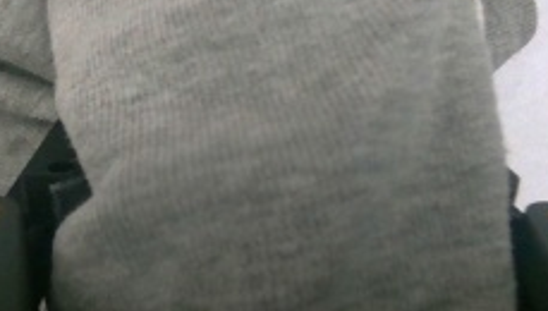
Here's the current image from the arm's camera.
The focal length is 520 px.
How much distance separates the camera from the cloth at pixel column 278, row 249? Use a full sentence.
The picture puts the cloth at pixel column 278, row 249 at a depth of 0.064 meters.

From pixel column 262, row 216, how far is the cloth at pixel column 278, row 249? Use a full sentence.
The real-world distance between pixel column 262, row 216 and the cloth at pixel column 278, row 249 is approximately 0.005 meters.

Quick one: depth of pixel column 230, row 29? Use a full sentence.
Looking through the camera, pixel column 230, row 29 is about 0.069 meters away.

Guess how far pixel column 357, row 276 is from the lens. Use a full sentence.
The distance from the camera to pixel column 357, row 276 comes out to 0.067 meters.

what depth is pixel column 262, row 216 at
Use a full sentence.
The estimated depth of pixel column 262, row 216 from the camera is 0.065 meters.

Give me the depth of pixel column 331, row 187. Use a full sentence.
Pixel column 331, row 187 appears at a camera distance of 0.066 meters.

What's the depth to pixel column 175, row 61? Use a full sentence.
The camera is separated from pixel column 175, row 61 by 0.068 meters.

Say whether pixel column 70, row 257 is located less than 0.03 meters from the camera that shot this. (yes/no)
no

